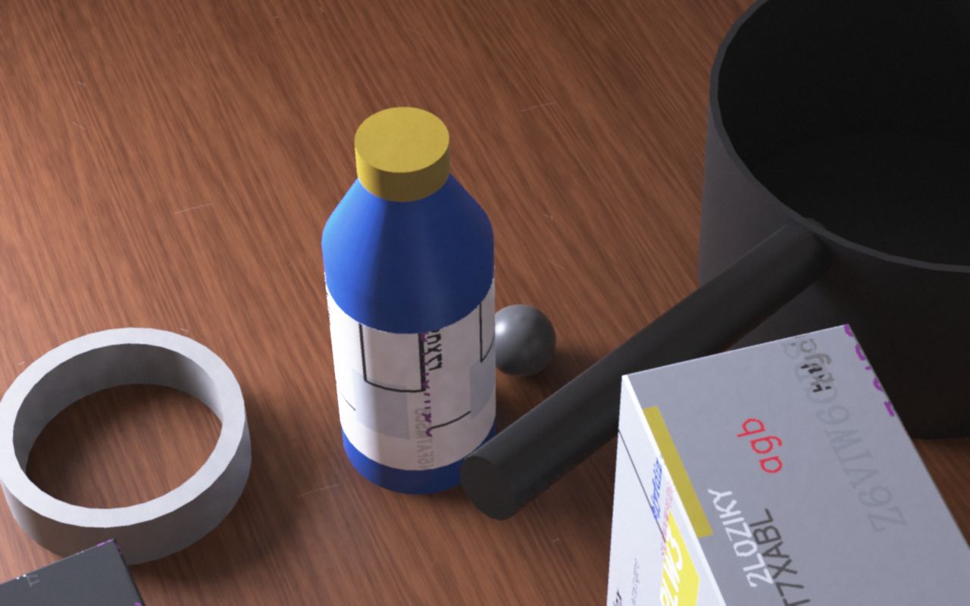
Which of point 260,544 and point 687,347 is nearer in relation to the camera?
point 687,347

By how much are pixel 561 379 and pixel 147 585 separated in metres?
0.175

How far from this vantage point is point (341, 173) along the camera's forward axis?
2.667ft

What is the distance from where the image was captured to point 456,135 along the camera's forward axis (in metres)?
0.828

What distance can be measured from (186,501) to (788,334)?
0.741 feet

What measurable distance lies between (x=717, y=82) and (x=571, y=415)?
0.186m

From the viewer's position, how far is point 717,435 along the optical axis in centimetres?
44.5

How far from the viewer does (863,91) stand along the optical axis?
803 mm

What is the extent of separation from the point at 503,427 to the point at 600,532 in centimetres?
5.9

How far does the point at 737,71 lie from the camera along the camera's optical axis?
0.746 m

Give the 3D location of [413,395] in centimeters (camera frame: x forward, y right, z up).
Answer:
(65.9, -2.5, -3.2)

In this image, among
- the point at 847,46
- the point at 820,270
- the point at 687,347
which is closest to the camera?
the point at 687,347

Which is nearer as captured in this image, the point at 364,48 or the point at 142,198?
the point at 142,198

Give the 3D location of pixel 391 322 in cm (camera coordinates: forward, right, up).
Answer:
(63.1, -3.1, -0.6)

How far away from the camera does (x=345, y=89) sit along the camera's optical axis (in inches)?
33.38

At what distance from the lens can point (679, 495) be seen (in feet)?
1.424

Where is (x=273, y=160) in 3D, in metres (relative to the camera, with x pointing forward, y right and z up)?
(0.819, -0.090, 0.061)

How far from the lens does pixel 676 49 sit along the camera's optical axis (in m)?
0.863

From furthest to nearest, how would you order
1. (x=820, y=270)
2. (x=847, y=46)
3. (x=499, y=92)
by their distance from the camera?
(x=499, y=92), (x=847, y=46), (x=820, y=270)

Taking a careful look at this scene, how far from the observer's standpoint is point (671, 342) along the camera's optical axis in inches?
23.84

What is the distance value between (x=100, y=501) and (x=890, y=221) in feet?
1.100

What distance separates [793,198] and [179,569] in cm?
29.6

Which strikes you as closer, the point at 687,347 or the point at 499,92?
the point at 687,347
